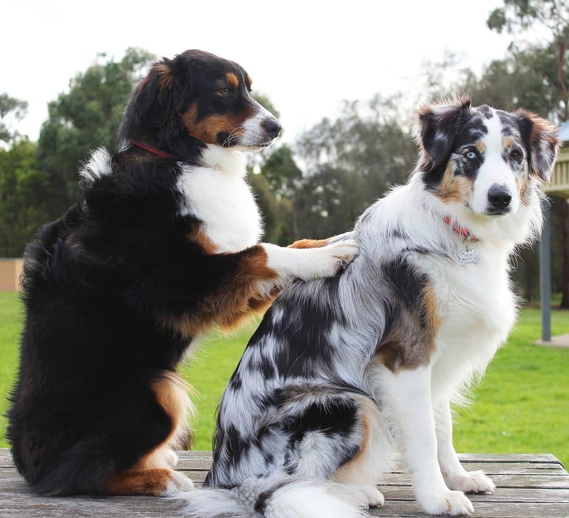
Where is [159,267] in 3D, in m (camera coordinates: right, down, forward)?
(-0.63, 0.04, 3.34)

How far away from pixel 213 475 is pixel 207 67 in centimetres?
219

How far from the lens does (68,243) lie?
11.3 ft

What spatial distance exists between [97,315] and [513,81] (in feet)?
91.9

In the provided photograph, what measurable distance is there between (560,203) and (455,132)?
2754cm

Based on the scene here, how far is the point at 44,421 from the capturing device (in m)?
3.19

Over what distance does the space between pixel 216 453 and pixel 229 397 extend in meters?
0.28

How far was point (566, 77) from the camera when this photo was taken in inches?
1142

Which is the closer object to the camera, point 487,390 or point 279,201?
point 487,390

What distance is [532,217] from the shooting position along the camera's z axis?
3432mm

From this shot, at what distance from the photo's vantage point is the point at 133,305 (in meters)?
3.33

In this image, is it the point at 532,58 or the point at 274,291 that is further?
the point at 532,58

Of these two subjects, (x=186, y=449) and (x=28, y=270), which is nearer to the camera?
(x=28, y=270)

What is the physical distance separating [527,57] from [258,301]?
1134 inches

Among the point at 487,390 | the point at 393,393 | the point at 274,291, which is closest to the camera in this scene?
the point at 393,393

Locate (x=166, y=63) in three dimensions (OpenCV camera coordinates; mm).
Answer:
(-671, -1107, 3787)

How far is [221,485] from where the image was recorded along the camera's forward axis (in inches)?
123

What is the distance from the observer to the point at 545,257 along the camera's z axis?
1548cm

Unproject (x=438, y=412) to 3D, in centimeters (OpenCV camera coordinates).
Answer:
(77, 77, 337)

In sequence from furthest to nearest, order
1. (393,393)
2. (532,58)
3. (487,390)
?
(532,58)
(487,390)
(393,393)

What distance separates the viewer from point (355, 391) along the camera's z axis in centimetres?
305

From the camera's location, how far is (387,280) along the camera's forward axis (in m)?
3.09

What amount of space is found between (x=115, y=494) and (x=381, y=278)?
5.43ft
